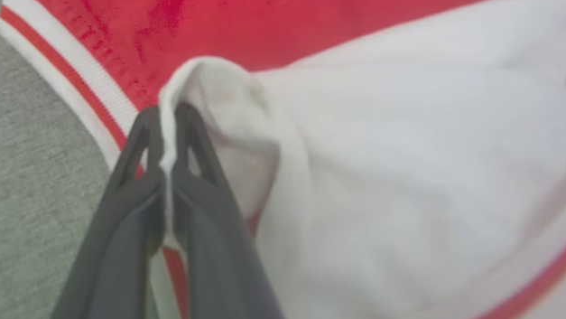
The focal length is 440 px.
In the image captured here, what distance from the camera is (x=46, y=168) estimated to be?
0.380 ft

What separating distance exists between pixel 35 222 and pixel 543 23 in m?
0.151

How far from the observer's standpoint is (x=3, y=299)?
104 millimetres

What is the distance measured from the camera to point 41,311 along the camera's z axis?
0.344ft

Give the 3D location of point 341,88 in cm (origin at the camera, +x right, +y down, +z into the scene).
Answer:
(1.5, -1.9, 12.0)

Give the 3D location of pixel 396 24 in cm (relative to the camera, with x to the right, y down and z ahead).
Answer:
(3.5, -4.1, 13.9)

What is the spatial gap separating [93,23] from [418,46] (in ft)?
0.306

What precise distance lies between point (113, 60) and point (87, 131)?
0.022m

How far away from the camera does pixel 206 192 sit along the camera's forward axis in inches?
3.11

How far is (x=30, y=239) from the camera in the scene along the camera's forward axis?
109 mm

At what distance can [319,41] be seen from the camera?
5.22 inches

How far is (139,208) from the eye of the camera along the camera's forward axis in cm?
7.4

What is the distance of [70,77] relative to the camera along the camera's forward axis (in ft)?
0.382

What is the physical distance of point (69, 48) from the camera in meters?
0.117

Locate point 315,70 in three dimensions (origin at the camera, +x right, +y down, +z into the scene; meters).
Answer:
(0.009, -0.024, 0.122)
